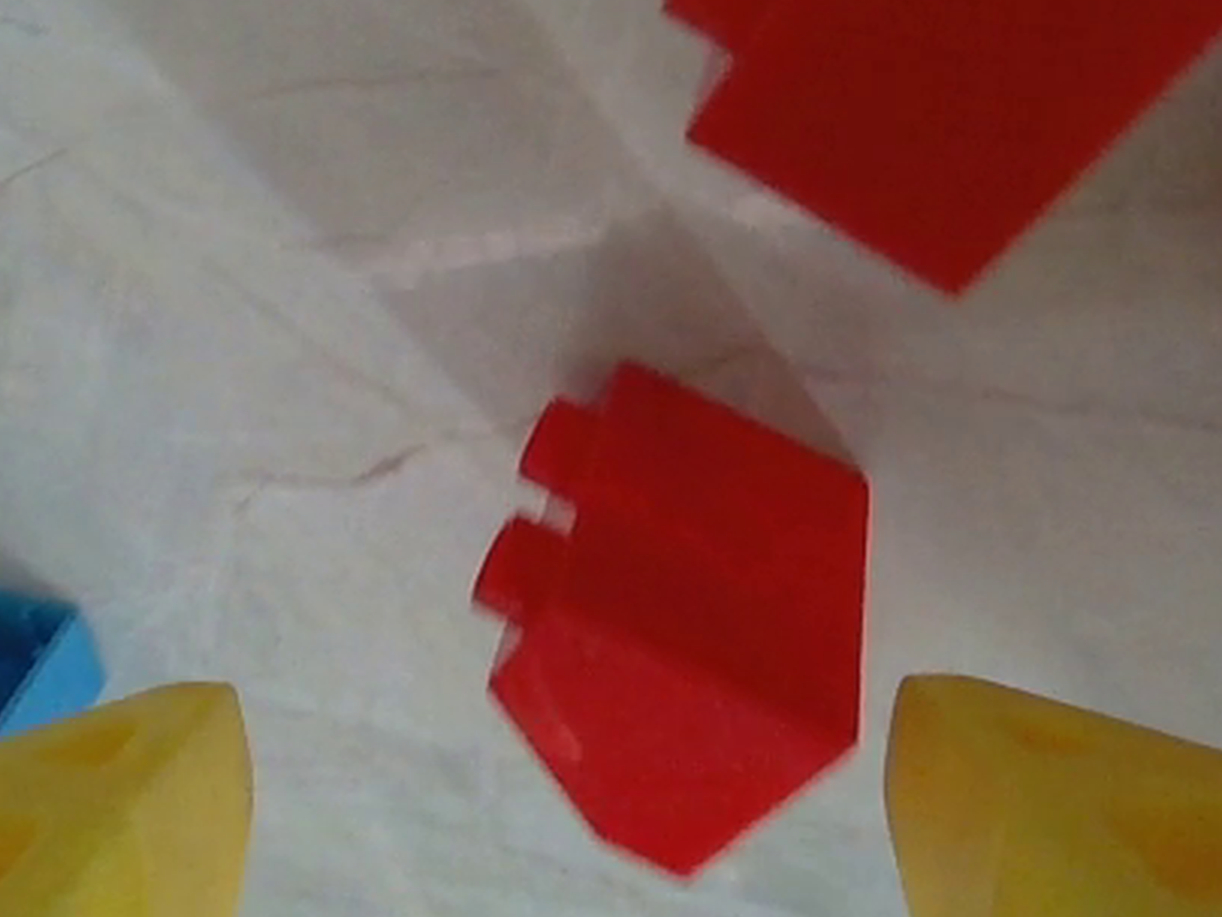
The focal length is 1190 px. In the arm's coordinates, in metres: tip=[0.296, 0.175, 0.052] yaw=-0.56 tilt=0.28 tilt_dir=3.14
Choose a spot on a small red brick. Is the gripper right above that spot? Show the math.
Small red brick: at (680, 610)
Spot straight below the gripper: (584, 659)
Offset right in the image ≈ 0.007 m
Offset up in the image ≈ 0.002 m
Image right, in the arm's axes = (cos(yaw), sin(yaw)) = (cos(-0.56), sin(-0.56)) = (0.847, -0.531)
Image up, in the arm's axes = (-sin(yaw), cos(yaw)) = (0.531, 0.847)
Move = offset right × image right + offset up × image up = 0.007 × (0.847, -0.531) + 0.002 × (0.531, 0.847) = (0.007, -0.002) m
Target = tip + move = (0.296, 0.175) + (0.007, -0.002) = (0.303, 0.173) m
Length of the move = √(0.007² + (-0.002)²) = 0.007 m
Lined up (within 0.02 m)? 0.007 < 0.02, so yes
